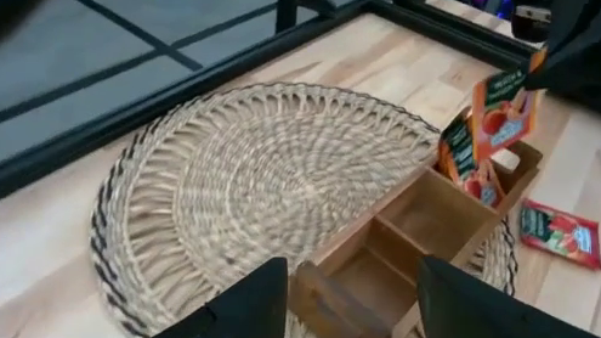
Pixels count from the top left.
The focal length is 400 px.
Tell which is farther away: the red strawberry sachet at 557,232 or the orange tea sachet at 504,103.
red strawberry sachet
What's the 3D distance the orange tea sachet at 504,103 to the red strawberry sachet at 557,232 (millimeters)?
153
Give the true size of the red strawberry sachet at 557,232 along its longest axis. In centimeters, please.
7.6
